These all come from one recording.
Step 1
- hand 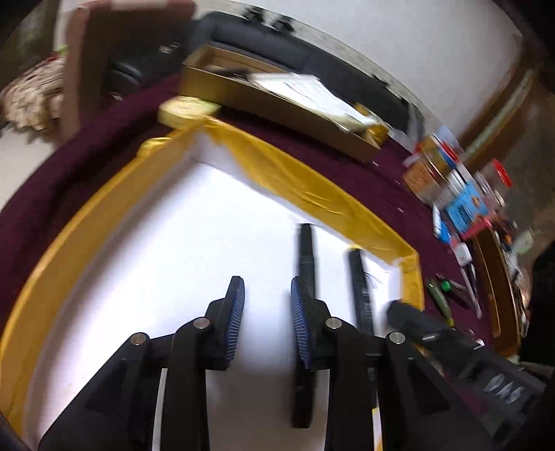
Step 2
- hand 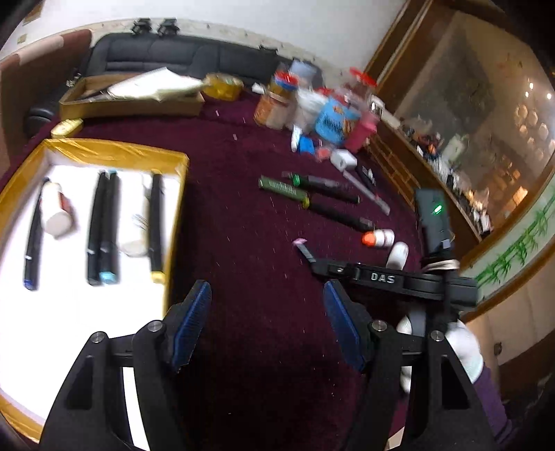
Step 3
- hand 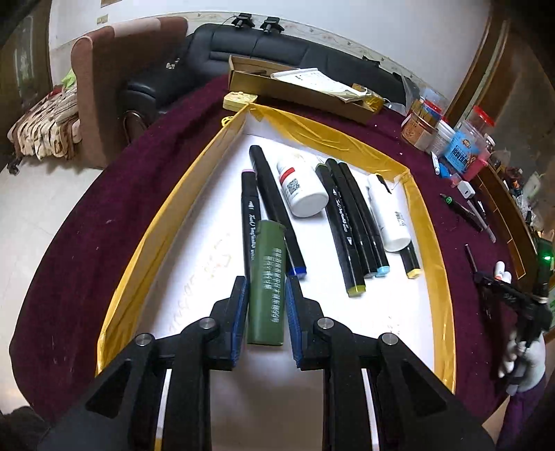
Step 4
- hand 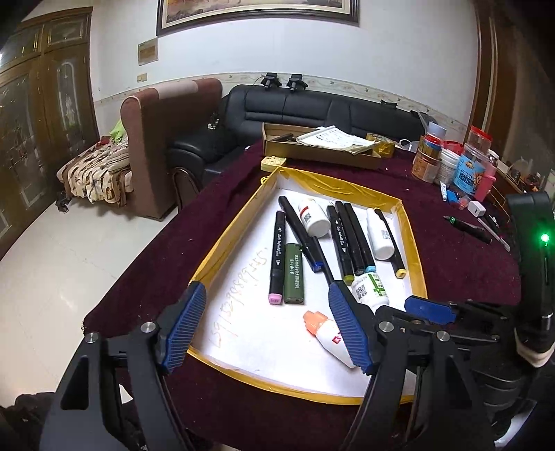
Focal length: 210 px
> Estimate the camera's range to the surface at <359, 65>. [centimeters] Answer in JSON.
{"answer_cm": 122.0}
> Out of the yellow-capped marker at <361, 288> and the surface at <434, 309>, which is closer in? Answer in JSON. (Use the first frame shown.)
{"answer": "yellow-capped marker at <361, 288>"}
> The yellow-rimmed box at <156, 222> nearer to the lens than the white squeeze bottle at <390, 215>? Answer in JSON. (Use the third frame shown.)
{"answer": true}
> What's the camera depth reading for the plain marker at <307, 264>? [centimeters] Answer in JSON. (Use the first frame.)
{"answer_cm": 14.6}
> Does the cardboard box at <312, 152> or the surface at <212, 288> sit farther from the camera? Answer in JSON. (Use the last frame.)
{"answer": "cardboard box at <312, 152>"}
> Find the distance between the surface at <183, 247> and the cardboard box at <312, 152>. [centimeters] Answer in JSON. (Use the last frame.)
{"answer_cm": 35.2}
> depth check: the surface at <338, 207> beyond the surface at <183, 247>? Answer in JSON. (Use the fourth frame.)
{"answer": true}
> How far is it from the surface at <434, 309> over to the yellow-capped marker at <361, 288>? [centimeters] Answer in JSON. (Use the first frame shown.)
{"answer_cm": 17.6}
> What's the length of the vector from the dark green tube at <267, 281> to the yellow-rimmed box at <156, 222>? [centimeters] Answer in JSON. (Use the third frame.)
{"answer_cm": 6.9}
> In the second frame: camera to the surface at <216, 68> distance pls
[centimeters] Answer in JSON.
{"answer_cm": 107.9}
